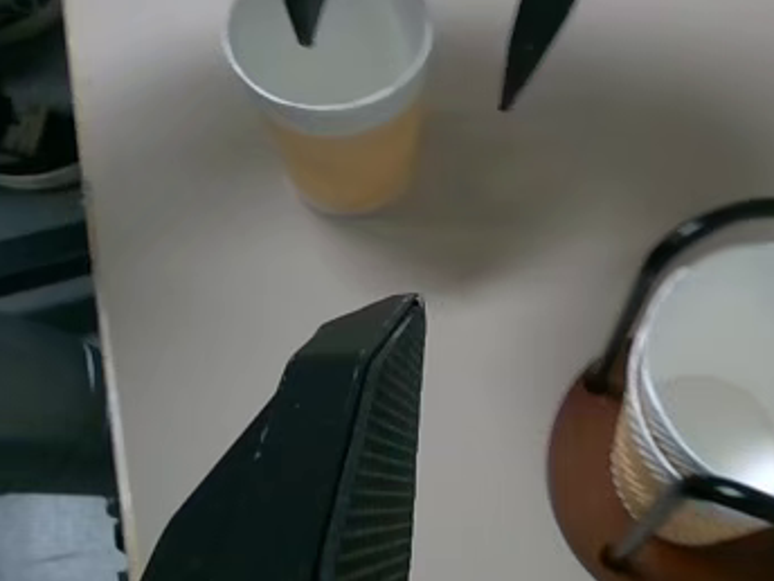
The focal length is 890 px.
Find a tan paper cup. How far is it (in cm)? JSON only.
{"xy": [345, 127], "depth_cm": 30.2}
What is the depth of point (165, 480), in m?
0.327
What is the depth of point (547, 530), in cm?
31.9
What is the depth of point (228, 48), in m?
0.294
